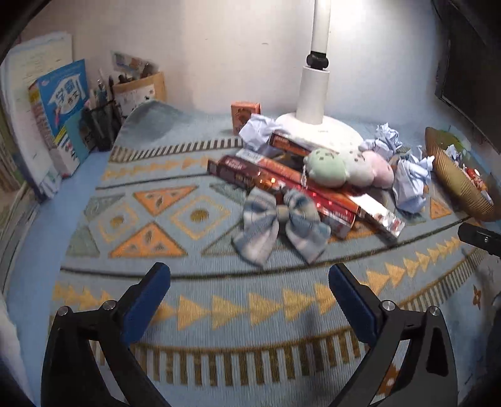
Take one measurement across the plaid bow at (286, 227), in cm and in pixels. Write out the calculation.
True size: about 7.6 cm
Endpoints: (244, 226), (330, 229)
Size in pixels = sqrt((330 - 244)^2 + (229 - 226)^2) = 86 px
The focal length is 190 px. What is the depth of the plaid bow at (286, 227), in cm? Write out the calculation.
Depth = focal length * true size / size in pixels = 190 * 7.6 / 86 = 16.8 cm
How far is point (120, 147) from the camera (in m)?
0.257
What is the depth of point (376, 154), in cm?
18.8
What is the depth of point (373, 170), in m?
0.178
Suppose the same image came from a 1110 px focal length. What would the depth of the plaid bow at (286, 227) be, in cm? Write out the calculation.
Depth = focal length * true size / size in pixels = 1110 * 7.6 / 86 = 98.1 cm
